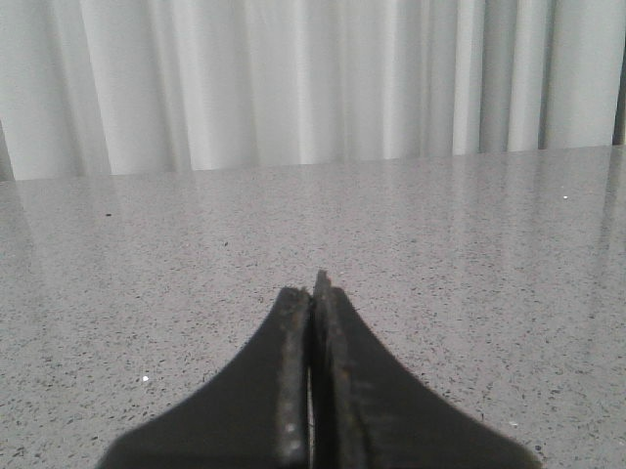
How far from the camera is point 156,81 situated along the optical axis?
738 millimetres

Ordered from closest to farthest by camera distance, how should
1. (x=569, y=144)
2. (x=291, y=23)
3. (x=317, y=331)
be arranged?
1. (x=317, y=331)
2. (x=291, y=23)
3. (x=569, y=144)

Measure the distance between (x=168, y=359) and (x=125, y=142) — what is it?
1.786ft

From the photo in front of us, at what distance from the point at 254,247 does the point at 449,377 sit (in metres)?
0.232

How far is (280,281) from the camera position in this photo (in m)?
0.372

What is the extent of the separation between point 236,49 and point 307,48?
0.109 metres

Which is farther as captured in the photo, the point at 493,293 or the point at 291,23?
the point at 291,23

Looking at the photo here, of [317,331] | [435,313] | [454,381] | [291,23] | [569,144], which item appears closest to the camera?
[317,331]

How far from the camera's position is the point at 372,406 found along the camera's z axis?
0.069m

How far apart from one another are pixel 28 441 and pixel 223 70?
1.917 ft

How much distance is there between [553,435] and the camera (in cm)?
21.4

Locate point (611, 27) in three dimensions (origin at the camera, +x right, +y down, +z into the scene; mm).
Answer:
(426, -265, 691)

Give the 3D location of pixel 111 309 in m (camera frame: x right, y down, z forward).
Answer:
(-0.146, 0.070, 0.349)

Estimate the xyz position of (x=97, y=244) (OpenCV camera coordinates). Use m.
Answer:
(-0.214, 0.032, 0.477)

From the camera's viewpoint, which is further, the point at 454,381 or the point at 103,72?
the point at 103,72

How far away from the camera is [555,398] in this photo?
0.236 meters

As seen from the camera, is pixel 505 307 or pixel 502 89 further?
pixel 502 89

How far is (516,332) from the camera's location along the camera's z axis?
0.950 feet

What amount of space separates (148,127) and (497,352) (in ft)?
2.096

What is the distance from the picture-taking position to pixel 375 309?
326 millimetres

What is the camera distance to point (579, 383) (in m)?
0.245

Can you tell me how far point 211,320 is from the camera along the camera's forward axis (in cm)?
32.4

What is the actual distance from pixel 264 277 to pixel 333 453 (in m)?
0.308
